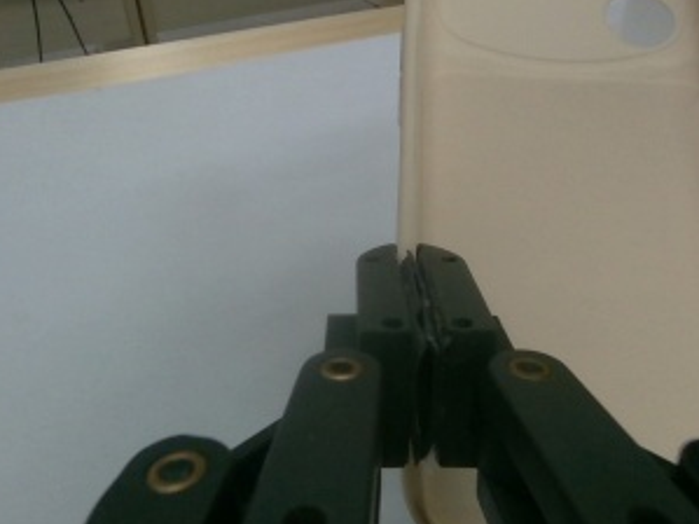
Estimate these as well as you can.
Where along the depth axis is the point at (468, 389), counting from the camera? No need to be exact. 3in.
Tell me how far into the scene the point at (646, 164) sits, measured from the camera. No need to be exact. 5in.
From this vantage point, how far off is the point at (548, 298)? No need to be exact. 4in.
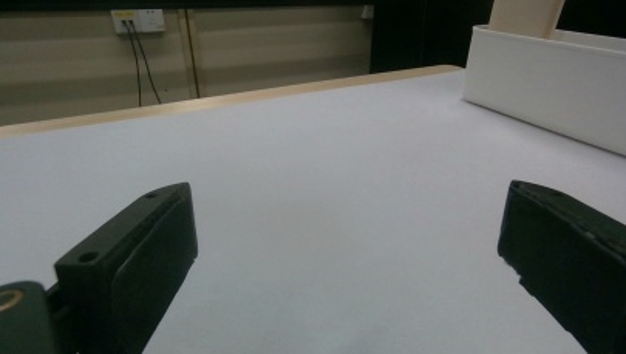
Where along the depth axis is the point at (416, 175), counting from the camera? No need to be exact. 12in.
Tell me how far into the scene the point at (566, 76) sits, measured from the camera. No need to be exact. 14in.
From this vantage point, how far off is the point at (133, 323)? No need to be exact. 3in.
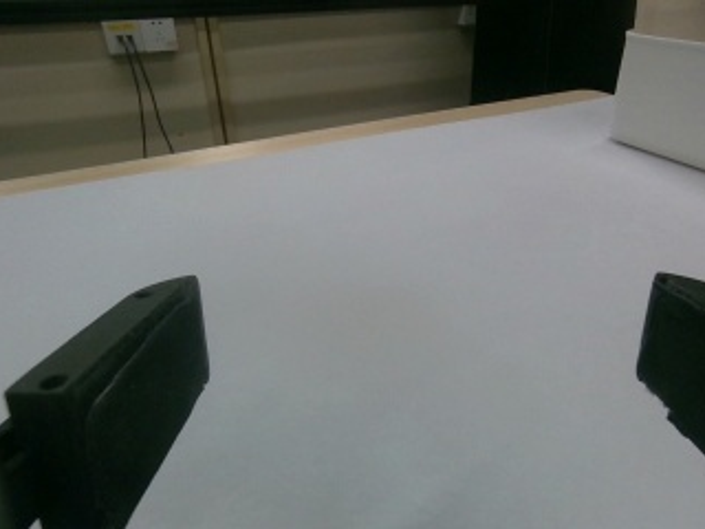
Where along the depth axis is the point at (272, 109), counting from the camera? No need to be exact. 61in.
Tell me how far into the scene the point at (547, 232) sits, measured from the camera. No need to be exact. 12in.
From this vantage point, how far off is the point at (278, 203)? No need to be exact. 13in.
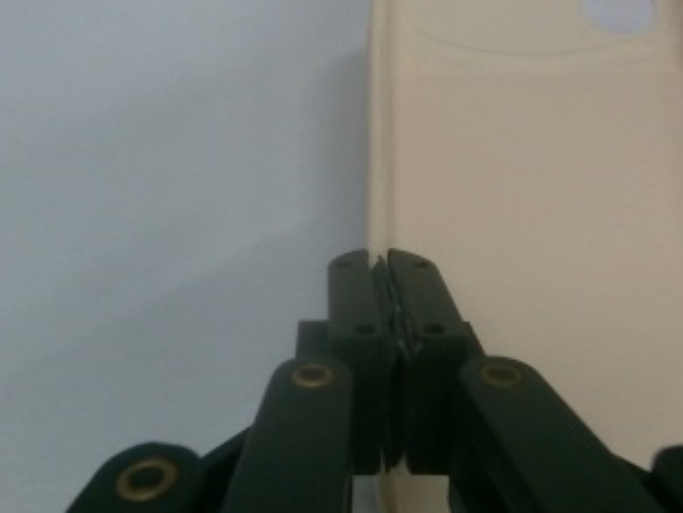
Where along the depth axis is the point at (1, 190), counting from the camera? No need to be exact. 6in.
Tell me how far into the scene the point at (313, 221) sits, measured from the camera. No need to be exact. 6in.
From this vantage point, how far off is the point at (291, 5)? No need to be exact. 7in.
